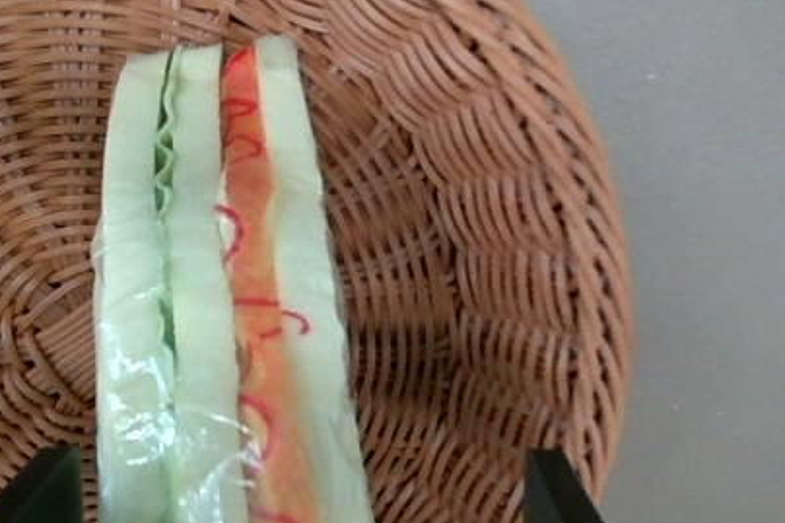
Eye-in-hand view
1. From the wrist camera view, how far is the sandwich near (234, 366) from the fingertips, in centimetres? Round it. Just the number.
3
